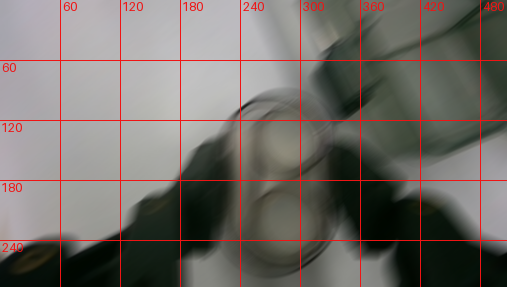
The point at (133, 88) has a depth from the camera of 5 in.
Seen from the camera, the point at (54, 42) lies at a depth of 5 in.
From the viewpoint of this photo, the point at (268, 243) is 3 in away.
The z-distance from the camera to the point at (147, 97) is 5 in.
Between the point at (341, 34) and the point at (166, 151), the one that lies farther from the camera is the point at (166, 151).
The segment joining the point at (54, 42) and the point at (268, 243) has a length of 6 in.
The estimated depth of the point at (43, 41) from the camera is 5 in.
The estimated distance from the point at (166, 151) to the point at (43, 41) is 4 in.
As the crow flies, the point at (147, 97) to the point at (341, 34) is 4 in.
